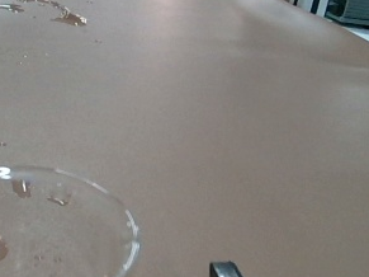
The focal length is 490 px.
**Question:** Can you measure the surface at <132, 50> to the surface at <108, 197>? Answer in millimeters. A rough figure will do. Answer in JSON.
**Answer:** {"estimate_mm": 254}

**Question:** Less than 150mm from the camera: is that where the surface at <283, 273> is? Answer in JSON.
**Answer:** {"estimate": false}

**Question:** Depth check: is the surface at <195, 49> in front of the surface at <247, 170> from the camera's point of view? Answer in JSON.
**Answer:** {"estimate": false}

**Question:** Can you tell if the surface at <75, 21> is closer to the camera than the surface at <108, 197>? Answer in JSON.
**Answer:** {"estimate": false}

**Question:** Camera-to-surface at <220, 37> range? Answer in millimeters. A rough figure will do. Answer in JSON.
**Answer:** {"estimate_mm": 561}

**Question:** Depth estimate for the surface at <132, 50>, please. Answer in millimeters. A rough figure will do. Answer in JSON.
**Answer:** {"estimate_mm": 455}

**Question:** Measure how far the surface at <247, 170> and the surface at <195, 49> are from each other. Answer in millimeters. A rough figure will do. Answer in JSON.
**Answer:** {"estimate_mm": 243}

